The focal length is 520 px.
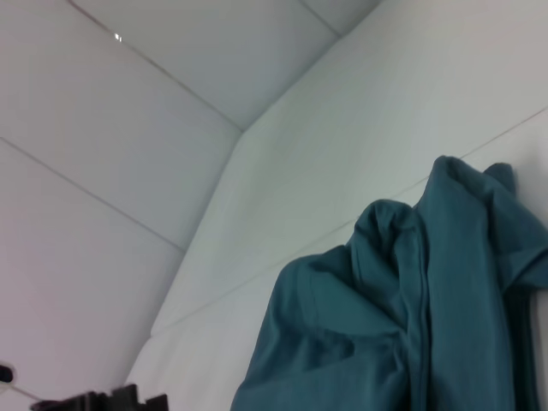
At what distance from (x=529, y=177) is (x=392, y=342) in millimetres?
154

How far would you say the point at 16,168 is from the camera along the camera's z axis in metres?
0.985

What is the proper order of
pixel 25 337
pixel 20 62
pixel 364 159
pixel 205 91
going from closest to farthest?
pixel 364 159 → pixel 25 337 → pixel 20 62 → pixel 205 91

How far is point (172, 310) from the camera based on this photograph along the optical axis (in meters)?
0.952

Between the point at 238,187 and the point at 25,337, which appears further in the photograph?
the point at 238,187

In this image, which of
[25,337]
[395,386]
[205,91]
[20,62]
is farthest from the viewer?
[205,91]

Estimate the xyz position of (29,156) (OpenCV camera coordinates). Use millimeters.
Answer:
(-479, -100, 1006)

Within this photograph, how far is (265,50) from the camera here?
1128mm

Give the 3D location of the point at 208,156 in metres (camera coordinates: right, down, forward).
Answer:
(-0.170, -0.125, 1.249)

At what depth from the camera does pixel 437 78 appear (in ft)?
1.962

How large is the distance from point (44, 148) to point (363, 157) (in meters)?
0.687

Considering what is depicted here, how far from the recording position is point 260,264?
2.362ft

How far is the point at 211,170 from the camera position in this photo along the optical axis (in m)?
1.241

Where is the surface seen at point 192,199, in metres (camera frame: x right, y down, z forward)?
(-0.198, -0.019, 1.183)

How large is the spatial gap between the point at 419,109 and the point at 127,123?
0.753 m

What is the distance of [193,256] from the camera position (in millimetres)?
1054

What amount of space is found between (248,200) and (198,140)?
0.354 meters

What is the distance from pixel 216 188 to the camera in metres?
1.231

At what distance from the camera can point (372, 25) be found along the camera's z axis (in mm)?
956

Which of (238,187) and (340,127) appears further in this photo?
(238,187)

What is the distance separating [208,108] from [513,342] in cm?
108.6

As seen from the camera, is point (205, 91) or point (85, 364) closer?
point (85, 364)

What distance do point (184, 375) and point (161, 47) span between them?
2.512 ft
